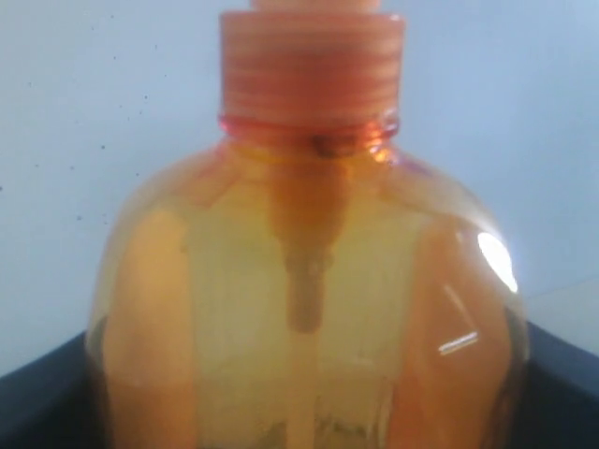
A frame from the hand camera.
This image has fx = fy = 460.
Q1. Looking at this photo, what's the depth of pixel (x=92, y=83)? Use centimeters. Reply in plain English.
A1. In this image, the depth of pixel (x=92, y=83) is roughly 42.5 centimeters.

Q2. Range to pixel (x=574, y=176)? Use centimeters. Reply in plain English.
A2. Looking through the camera, pixel (x=574, y=176) is about 79.4 centimeters away.

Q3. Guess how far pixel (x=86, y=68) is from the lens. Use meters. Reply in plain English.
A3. The camera sees pixel (x=86, y=68) at a depth of 0.418 meters.

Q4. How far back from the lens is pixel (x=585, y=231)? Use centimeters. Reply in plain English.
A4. The camera sees pixel (x=585, y=231) at a depth of 87.3 centimeters.

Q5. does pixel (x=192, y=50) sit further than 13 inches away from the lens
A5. yes

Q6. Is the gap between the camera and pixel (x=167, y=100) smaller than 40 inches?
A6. yes

